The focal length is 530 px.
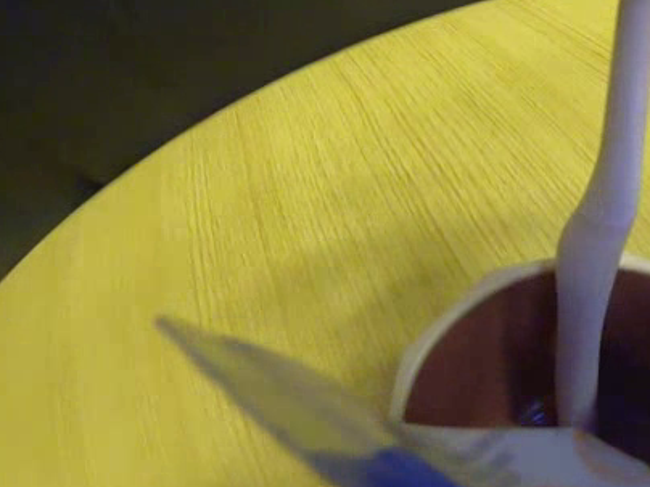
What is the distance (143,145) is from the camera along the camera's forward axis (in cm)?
37.5

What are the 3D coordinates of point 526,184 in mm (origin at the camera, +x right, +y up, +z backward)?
(91, 34, -228)

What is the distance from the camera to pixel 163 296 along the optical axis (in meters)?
0.289

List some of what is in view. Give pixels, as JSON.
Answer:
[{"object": "toothbrush", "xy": [620, 132]}]

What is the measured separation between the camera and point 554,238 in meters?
0.205

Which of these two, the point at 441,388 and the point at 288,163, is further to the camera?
the point at 288,163

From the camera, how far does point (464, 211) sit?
232mm

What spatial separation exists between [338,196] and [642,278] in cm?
19.5

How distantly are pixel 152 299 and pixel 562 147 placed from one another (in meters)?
0.239

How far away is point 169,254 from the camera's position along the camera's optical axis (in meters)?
0.307

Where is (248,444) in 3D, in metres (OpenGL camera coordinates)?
(-0.039, -0.094, -0.210)

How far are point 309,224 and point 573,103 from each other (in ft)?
0.514

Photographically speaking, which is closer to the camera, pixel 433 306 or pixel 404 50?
pixel 433 306

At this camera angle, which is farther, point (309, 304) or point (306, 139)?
point (306, 139)

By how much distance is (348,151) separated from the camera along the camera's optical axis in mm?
291

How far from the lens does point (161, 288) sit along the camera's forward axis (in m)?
0.293

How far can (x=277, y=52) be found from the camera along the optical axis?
1.131 ft

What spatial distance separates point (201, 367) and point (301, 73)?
242mm
